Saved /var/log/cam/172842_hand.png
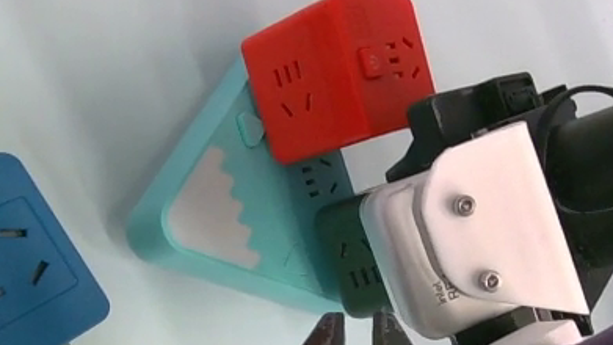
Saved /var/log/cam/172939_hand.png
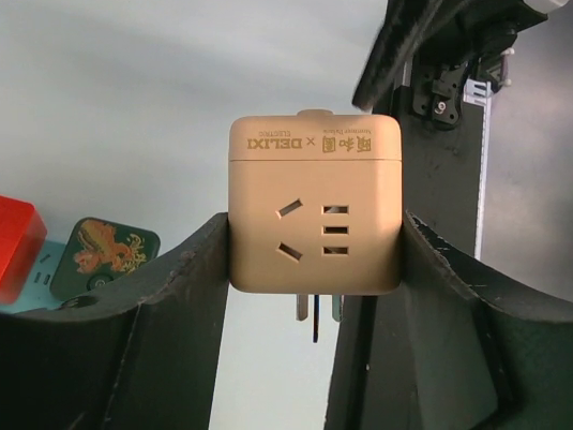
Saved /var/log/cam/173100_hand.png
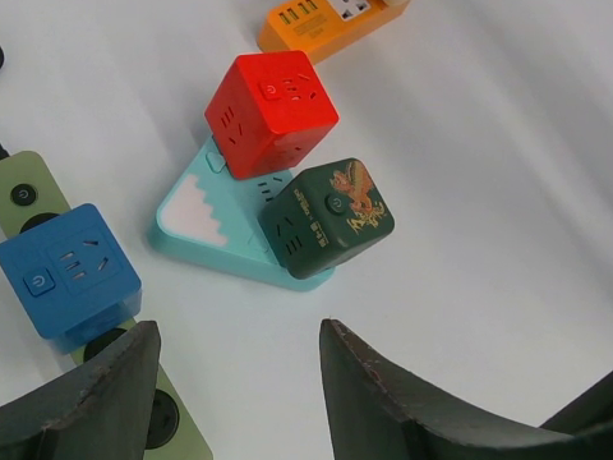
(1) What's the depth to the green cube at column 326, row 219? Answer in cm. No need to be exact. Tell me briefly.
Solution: Around 30 cm.
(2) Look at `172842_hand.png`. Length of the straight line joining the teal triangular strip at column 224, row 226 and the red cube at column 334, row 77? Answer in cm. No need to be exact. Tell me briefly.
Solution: ~8 cm
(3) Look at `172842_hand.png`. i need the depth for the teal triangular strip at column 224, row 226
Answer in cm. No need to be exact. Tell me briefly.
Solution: Maybe 27 cm.
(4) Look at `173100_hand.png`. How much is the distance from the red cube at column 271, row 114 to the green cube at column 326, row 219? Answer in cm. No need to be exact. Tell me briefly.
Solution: They're about 7 cm apart.
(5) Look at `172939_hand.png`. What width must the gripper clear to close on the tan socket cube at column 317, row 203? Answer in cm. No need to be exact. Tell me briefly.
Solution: I'd say 6 cm.
